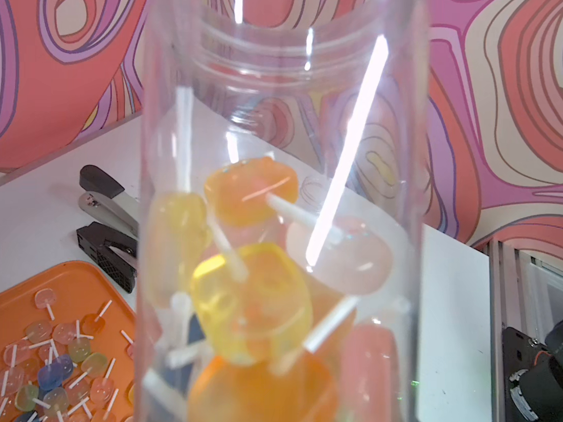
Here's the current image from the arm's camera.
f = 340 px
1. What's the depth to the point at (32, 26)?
46.3 cm
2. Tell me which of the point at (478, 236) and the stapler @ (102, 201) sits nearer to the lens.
the stapler @ (102, 201)
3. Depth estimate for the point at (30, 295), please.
36.6 cm
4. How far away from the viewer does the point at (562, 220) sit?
64.4 cm
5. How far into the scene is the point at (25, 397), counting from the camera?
29.4 cm
